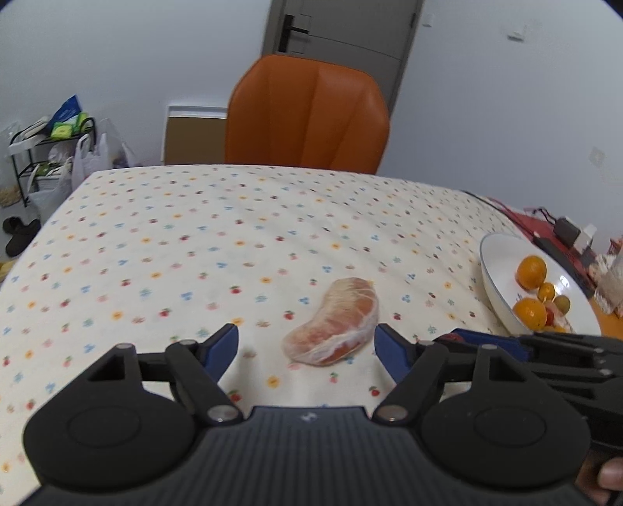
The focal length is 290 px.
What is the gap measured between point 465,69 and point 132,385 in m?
1.58

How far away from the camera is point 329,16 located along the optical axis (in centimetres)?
121.1

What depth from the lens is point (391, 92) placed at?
5.251 feet

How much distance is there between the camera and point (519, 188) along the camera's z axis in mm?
863

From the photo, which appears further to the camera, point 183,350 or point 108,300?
point 108,300

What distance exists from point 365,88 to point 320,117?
0.17m

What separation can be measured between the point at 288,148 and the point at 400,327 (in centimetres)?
77.4

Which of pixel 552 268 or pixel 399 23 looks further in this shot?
pixel 399 23

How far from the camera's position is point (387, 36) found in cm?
133.2

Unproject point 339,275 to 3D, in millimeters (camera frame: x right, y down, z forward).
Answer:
(28, 14, 249)

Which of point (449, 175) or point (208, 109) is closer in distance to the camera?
point (449, 175)

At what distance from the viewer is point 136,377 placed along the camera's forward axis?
7.0 cm

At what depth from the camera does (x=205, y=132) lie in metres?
1.43

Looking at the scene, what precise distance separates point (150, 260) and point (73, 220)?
12.8 centimetres

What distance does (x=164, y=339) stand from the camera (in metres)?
0.17

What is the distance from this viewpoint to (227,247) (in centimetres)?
25.0

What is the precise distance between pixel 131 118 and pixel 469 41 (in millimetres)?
1914

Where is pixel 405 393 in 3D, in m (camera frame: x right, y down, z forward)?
(0.026, 0.036, 0.069)

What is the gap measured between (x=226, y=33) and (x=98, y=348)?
5.583ft

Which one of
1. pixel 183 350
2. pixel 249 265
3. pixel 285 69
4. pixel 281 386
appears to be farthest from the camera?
pixel 285 69

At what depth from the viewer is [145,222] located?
0.833ft

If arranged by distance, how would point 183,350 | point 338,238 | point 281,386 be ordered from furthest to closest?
point 338,238
point 281,386
point 183,350

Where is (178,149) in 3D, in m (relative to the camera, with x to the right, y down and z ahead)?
(-0.738, -0.631, 1.457)
